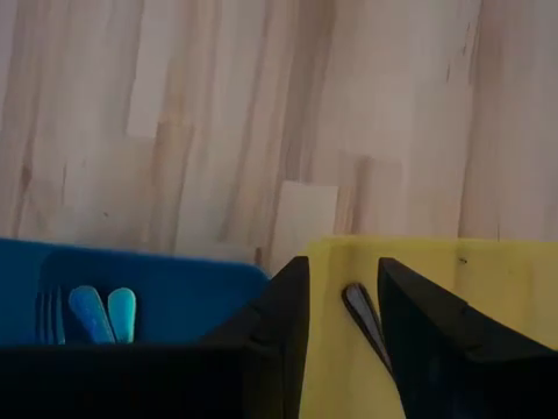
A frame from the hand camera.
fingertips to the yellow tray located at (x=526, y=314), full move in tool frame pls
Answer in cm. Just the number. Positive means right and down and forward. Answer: (14.5, 11.2, 14.1)
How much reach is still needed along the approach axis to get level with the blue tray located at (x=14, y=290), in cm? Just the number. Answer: 12.2
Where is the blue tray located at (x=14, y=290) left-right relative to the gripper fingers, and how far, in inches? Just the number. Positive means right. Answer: -8.5
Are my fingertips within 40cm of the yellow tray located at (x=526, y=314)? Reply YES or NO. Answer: YES
